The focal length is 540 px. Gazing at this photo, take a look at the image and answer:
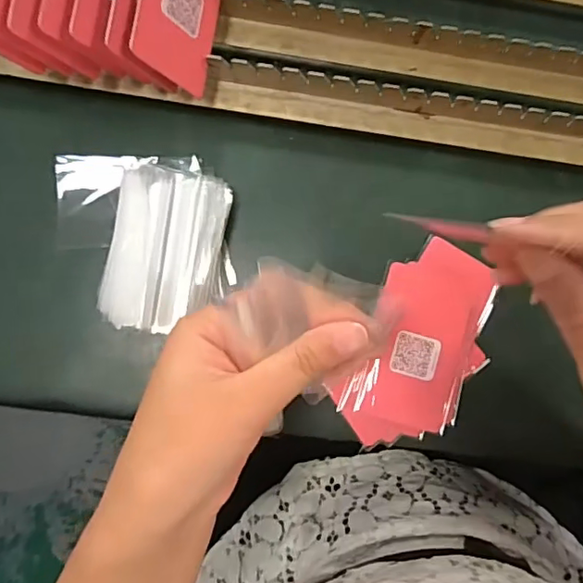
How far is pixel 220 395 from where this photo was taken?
0.23 metres

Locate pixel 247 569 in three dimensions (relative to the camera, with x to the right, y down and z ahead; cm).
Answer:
(-2.9, 21.1, 42.6)

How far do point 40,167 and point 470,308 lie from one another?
0.940ft

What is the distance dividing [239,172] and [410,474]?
0.885 ft

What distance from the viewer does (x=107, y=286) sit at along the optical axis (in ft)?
1.09

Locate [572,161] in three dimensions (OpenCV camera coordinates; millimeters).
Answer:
(185, -86, 326)

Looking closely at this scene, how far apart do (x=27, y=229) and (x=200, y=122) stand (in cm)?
12.8

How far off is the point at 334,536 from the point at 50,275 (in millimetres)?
261

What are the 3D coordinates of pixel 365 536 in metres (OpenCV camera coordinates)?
(0.056, 0.171, 0.380)

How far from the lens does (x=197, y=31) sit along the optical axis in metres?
0.32

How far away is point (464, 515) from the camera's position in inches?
15.23

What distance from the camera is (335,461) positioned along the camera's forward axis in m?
0.45

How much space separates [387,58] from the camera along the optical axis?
336 millimetres

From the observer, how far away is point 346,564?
1.234 feet

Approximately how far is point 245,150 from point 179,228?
0.219 ft

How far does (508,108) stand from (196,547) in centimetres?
29.3

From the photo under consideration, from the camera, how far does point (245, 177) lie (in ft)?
1.18

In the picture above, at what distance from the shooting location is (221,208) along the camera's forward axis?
34.8 cm
